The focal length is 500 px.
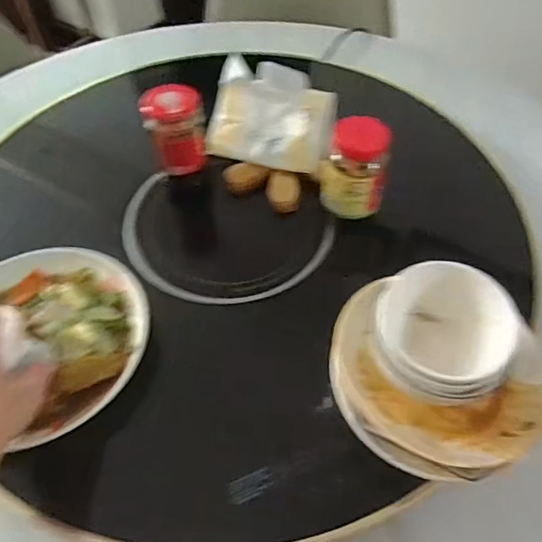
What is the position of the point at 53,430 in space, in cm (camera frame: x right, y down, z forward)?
(-21.0, 15.4, 48.6)

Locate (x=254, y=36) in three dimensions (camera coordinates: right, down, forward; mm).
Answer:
(-35, -507, 1072)

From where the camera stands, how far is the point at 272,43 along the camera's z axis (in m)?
1.040

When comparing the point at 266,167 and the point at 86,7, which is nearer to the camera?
the point at 266,167

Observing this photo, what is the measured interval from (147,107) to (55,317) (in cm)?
26.7

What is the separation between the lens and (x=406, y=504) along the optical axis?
0.463m

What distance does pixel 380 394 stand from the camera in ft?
1.538

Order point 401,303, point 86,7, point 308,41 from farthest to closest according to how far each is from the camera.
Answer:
point 86,7, point 308,41, point 401,303

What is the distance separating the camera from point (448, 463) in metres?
0.423

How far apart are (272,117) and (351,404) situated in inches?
15.31

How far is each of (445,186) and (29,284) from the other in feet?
2.314

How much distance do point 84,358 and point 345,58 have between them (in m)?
0.793

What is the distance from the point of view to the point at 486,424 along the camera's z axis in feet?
1.517

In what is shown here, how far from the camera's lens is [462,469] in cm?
42.2

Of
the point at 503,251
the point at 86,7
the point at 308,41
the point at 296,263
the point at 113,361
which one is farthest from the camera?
the point at 86,7

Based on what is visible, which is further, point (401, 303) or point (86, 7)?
point (86, 7)

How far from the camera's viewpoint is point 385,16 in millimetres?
1064

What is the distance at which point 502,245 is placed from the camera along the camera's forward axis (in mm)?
870

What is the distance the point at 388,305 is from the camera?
43.5 centimetres

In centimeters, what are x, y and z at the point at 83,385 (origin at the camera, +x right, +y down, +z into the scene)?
(-18.5, 11.3, 49.4)

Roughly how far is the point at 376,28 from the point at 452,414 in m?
0.899

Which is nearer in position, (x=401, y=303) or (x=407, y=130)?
(x=401, y=303)

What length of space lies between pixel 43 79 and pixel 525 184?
90.5 cm
